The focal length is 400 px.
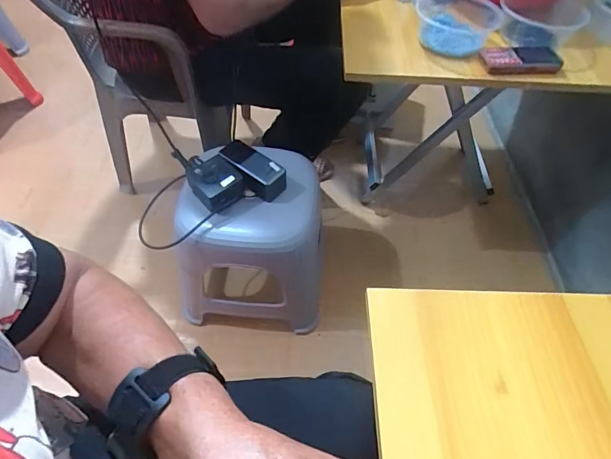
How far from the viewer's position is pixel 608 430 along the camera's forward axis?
319 millimetres

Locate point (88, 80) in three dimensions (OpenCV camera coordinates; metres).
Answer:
(-0.733, -0.502, 1.337)

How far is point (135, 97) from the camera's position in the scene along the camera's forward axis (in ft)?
2.78

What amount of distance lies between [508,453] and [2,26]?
1.69 metres

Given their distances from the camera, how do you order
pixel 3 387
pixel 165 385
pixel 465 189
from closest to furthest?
pixel 3 387
pixel 165 385
pixel 465 189

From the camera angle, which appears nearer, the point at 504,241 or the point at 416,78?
the point at 416,78

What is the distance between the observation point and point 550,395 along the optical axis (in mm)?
334

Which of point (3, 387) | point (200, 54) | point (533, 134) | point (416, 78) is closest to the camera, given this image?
point (3, 387)

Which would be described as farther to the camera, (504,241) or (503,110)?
(503,110)

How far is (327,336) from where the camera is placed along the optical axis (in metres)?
0.88

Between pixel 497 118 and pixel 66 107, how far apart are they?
149.6 cm

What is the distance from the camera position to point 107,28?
2.199 feet

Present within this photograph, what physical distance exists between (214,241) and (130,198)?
1.791ft

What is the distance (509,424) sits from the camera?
323 mm

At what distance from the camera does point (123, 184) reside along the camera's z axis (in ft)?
3.56

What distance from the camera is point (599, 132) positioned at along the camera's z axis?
0.86 m

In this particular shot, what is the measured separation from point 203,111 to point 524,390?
0.83 m

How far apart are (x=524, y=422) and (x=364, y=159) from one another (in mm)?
1000

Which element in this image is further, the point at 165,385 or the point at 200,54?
the point at 200,54

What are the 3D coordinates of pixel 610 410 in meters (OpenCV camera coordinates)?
(0.252, 0.149, 0.327)

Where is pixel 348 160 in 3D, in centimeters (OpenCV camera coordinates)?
(13.9, -22.0, 126.4)

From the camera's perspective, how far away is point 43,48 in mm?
1339

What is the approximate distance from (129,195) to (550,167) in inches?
43.11
